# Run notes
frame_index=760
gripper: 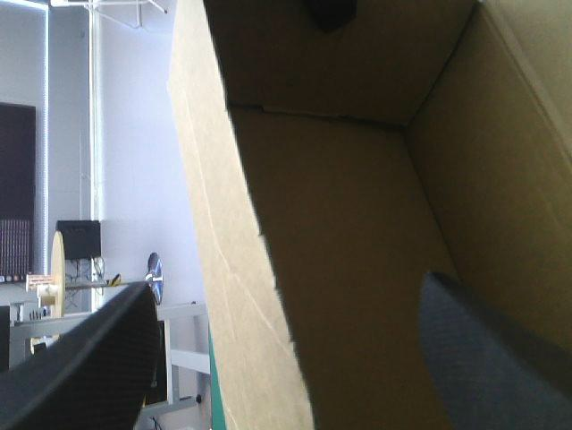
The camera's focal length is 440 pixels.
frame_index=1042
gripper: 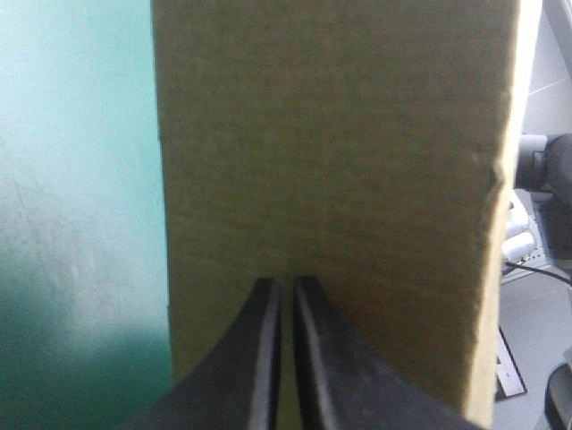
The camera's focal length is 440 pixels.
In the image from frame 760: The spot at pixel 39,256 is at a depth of 3.94m.
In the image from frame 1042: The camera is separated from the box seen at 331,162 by 0.11m.
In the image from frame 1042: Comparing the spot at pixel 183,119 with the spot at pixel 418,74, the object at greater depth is the spot at pixel 183,119.
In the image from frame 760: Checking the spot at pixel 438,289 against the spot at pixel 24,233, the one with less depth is the spot at pixel 438,289.
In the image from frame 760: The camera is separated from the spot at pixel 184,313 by 2.56m.
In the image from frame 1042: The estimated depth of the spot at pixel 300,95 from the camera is 0.11m.
